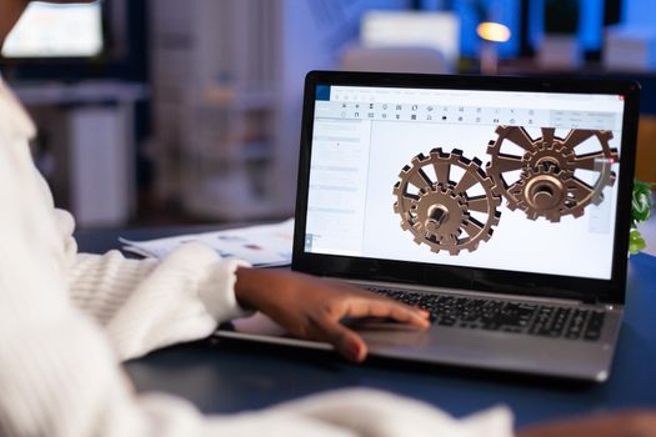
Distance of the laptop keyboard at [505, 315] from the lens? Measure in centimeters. Estimated at 165.3 cm.
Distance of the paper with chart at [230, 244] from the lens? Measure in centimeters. Around 206.9 cm.
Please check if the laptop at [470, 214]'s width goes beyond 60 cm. no
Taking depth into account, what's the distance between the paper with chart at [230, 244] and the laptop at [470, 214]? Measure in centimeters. Close to 41.4 cm.
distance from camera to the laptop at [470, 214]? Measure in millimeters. 1773 mm.
